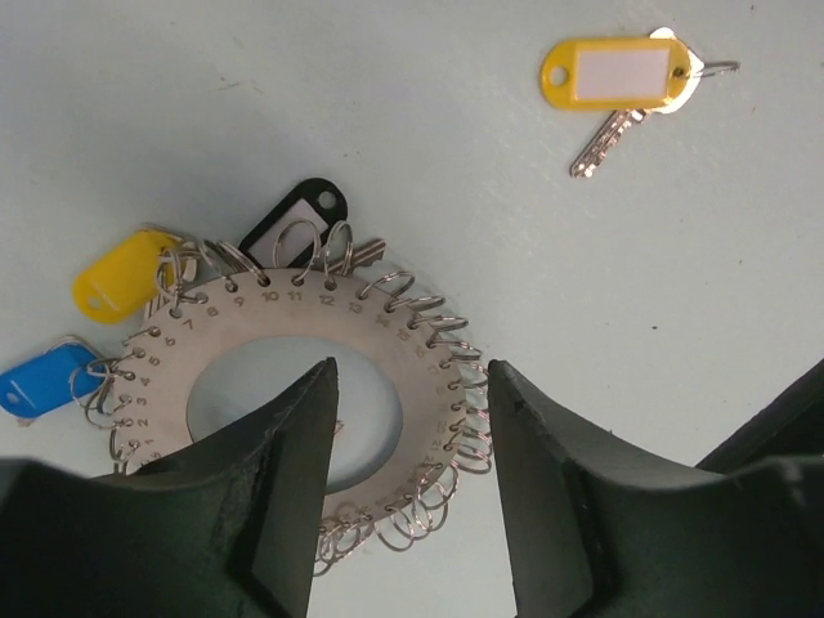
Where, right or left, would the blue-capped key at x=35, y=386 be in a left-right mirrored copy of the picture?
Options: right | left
right

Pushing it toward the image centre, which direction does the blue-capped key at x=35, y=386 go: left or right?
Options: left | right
right

